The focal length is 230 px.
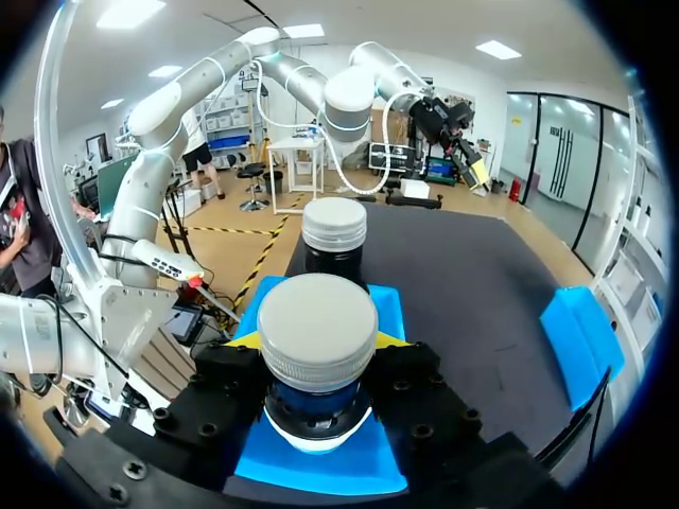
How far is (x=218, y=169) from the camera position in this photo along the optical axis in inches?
149.81

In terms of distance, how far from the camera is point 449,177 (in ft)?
11.456

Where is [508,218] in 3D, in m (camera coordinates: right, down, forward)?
(2.613, -0.428, 2.445)

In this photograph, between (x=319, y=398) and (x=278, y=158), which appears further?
(x=278, y=158)

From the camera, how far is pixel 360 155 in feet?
12.365

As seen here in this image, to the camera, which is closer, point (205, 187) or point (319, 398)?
point (319, 398)

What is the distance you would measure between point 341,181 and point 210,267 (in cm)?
229.3

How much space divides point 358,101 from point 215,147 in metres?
4.210

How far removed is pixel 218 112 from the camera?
3261 millimetres

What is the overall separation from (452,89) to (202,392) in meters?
4.874

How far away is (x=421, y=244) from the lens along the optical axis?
480mm

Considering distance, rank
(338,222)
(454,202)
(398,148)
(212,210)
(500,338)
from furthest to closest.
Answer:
(398,148)
(454,202)
(212,210)
(500,338)
(338,222)

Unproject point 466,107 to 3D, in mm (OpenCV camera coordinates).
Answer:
(257, -262, 295)

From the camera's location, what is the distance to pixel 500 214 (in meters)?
2.532

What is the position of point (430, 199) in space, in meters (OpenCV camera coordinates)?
(1.152, -0.548, 2.302)

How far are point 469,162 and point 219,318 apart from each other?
4.250 feet

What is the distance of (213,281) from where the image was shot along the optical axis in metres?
1.439

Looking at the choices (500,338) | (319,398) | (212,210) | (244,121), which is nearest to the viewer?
(319,398)

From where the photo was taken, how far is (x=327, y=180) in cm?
328.9

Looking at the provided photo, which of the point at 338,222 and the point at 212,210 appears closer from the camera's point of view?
the point at 338,222

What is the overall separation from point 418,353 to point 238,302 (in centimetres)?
138.7

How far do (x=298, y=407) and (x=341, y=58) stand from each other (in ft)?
14.890

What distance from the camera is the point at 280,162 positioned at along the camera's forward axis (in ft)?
12.095
